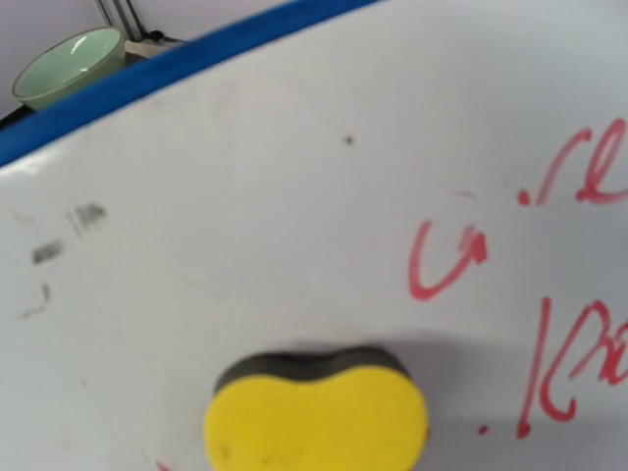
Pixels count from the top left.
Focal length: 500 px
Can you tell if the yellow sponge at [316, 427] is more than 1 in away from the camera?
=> yes
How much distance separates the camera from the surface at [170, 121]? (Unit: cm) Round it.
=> 8 cm
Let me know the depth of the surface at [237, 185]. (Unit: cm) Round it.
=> 8 cm
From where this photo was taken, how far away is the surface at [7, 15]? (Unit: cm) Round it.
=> 52 cm
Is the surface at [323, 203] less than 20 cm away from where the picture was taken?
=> yes
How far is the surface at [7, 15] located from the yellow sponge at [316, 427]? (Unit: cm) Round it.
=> 64 cm
